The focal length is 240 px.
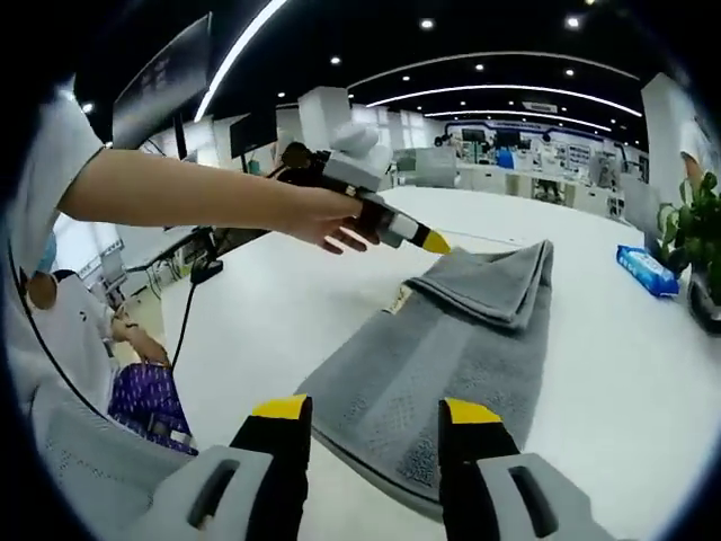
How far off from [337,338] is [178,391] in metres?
0.217

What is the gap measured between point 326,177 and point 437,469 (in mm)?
283

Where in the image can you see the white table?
(630,395)

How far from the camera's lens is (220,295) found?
39.6 centimetres

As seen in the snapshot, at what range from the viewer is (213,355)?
254mm

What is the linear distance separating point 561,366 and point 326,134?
4.171 m

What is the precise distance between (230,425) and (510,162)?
3349mm

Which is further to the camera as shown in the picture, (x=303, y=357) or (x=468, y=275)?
(x=468, y=275)

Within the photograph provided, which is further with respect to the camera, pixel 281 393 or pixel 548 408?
pixel 281 393

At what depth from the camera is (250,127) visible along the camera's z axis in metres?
1.364

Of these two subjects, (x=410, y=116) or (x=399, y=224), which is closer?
(x=399, y=224)

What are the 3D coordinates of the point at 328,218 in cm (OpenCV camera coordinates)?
(-4.7, -8.0, 25.2)

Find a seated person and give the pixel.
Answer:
(68, 327)

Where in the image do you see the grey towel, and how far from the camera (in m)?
(452,361), 0.194 m

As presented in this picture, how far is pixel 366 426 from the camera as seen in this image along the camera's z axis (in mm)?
161

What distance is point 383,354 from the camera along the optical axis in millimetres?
213

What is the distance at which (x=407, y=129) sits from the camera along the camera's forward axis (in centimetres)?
512.6

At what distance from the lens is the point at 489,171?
6.914 feet

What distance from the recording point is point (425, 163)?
2.192m

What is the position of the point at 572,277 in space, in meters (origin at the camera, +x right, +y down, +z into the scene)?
(0.331, -0.021, 0.288)
